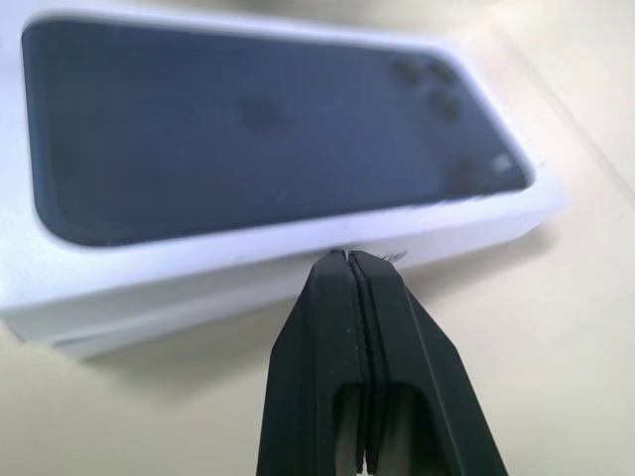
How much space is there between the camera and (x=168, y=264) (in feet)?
0.269

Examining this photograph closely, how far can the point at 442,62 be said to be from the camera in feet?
0.520

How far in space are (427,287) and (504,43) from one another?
18.6cm

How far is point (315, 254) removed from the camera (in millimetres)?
96

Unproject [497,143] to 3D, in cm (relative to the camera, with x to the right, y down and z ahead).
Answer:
(6.9, -3.5, 14.5)

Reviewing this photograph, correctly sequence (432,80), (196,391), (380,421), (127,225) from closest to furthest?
(380,421) < (127,225) < (196,391) < (432,80)

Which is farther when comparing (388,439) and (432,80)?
(432,80)

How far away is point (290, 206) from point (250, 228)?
0.012m

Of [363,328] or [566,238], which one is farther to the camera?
[566,238]

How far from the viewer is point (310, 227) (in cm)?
9.7

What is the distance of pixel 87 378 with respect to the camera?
110 millimetres

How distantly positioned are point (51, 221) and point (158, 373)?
57 millimetres

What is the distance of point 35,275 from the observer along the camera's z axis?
73 millimetres

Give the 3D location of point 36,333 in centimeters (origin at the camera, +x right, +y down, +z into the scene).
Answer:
(-5.8, 2.0, 8.1)

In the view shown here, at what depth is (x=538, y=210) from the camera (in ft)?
0.469

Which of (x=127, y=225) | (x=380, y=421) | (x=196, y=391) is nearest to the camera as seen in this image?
(x=380, y=421)

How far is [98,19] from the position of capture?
0.342ft

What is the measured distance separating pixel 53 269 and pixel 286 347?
0.156 ft

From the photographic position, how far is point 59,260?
0.075 meters

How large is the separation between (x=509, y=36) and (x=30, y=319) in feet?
0.955

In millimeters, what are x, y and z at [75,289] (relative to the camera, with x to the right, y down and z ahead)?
(-45, 10, 74)

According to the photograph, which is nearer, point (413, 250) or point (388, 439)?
point (388, 439)
